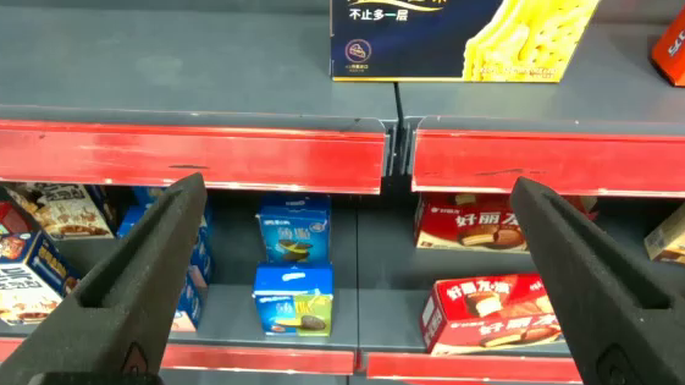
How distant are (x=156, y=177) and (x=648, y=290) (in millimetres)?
243

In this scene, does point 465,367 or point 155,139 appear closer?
point 155,139

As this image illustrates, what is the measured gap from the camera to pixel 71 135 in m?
0.23

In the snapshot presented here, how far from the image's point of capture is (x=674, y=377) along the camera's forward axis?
65mm

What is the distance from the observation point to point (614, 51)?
0.28 meters

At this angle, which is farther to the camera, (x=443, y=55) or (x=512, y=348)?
(x=512, y=348)

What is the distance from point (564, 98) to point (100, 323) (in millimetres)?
262

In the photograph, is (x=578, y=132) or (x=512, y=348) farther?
(x=512, y=348)

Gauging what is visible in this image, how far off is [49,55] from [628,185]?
383 mm

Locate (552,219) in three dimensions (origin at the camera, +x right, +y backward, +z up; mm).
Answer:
(53, -101, -7)

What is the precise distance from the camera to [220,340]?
1.662 ft

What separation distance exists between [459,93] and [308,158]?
100mm

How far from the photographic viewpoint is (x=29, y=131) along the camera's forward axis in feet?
0.77

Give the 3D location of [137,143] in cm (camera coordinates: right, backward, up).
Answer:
(-12.1, -23.3, 2.9)

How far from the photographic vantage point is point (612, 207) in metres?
0.65

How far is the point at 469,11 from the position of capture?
0.22m

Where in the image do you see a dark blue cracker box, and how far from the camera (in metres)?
[463,29], 0.227 metres

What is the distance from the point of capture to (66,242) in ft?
1.96
